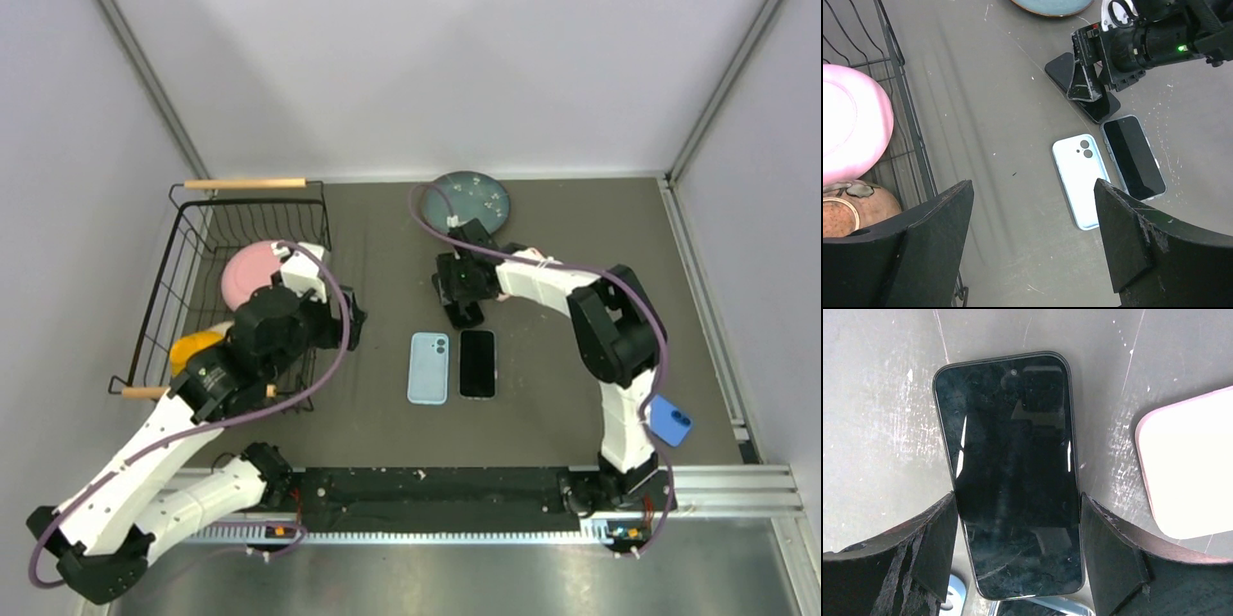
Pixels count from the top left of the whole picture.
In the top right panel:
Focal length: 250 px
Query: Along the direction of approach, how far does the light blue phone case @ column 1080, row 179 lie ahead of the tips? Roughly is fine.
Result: 6 in ahead.
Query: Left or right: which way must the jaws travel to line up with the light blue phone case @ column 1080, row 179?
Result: That's right.
